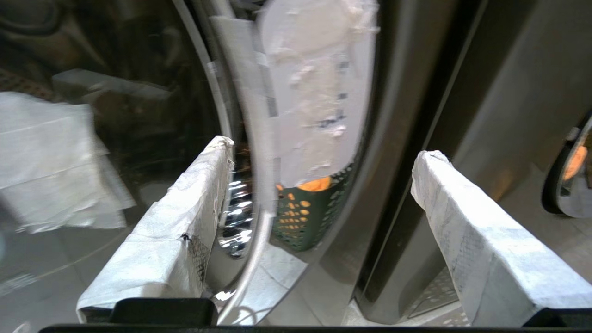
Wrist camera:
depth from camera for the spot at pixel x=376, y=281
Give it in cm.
Looks like 39.5 centimeters.
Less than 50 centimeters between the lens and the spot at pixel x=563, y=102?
Yes.
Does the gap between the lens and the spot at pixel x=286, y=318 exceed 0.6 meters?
No.
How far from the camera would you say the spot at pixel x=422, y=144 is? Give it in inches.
The spot at pixel x=422, y=144 sits about 8.9 inches away.
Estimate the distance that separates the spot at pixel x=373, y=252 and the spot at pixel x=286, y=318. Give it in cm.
Close to 12.1 centimeters.
